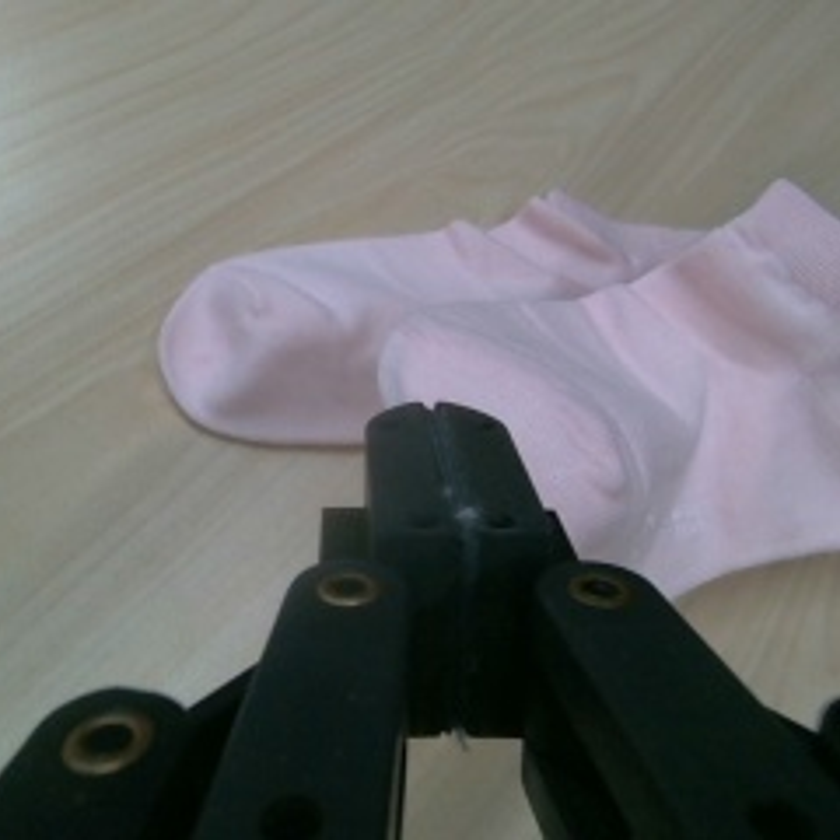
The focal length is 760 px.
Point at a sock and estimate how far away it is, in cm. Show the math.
Position in the image: (750, 404)
Endpoints: (659, 267), (766, 560)
Size in the image = sqrt((766 - 659)**2 + (560 - 267)**2) = 312 px
Physical size ~ 7.8 cm
Distance from the camera = focal length * physical size / size in the image = 760 * 7.8 / 312 = 19.0 cm
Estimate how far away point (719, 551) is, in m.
0.184
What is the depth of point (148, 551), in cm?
18.7
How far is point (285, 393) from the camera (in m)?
0.210
